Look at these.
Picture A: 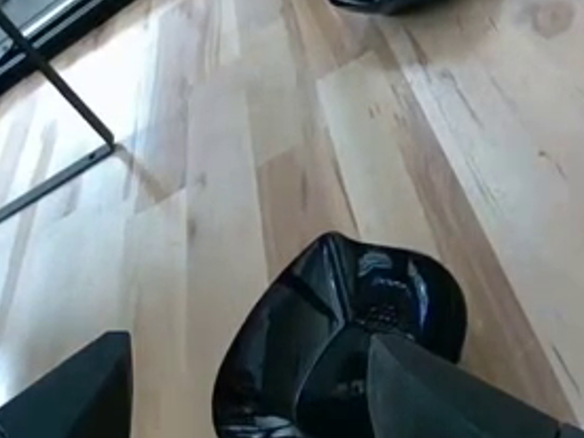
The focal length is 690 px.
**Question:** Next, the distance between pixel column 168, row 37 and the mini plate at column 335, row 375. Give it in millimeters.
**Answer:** About 417 mm.

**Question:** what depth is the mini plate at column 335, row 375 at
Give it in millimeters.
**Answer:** About 240 mm.

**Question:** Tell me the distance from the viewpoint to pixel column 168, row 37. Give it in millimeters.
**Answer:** About 580 mm.

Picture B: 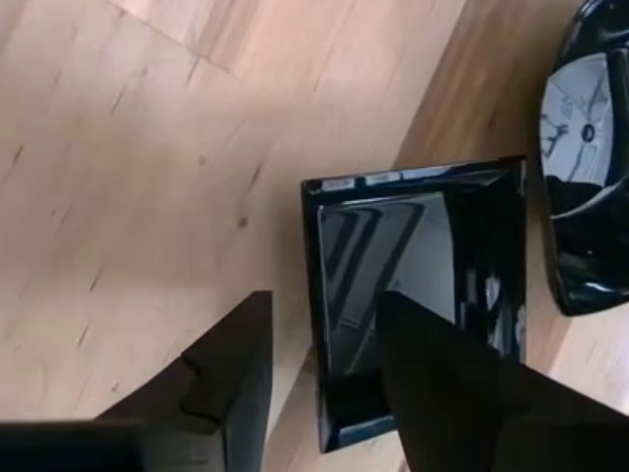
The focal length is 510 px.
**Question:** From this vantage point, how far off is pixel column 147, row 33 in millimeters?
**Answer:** About 99 mm.

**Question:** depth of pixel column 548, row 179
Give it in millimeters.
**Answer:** About 130 mm.

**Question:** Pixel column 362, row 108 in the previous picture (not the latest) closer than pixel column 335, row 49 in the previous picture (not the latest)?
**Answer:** Yep.

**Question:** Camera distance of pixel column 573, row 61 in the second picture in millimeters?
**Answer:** About 128 mm.

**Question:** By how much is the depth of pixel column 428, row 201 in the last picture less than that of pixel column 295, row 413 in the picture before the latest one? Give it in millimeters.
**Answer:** 111 mm.

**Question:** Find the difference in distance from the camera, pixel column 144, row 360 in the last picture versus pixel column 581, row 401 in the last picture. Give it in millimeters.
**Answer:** About 46 mm.

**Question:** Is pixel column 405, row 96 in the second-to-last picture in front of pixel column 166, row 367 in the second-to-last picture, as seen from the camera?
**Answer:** Nope.

